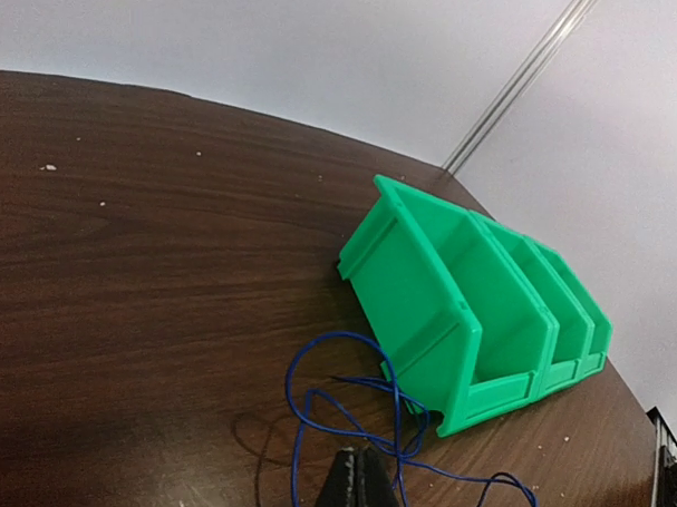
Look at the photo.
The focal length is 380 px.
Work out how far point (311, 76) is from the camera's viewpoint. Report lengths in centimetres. Point (311, 76) sits about 50.4 centimetres away.
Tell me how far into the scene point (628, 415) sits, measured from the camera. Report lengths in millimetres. 426 millimetres or so.
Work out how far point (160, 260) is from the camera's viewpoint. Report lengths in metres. Maybe 0.214 metres.
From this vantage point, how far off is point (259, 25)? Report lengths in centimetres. Depth: 40.5 centimetres.
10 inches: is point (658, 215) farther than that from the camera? yes
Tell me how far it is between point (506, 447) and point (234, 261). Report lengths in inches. Best guess: 9.9 inches.
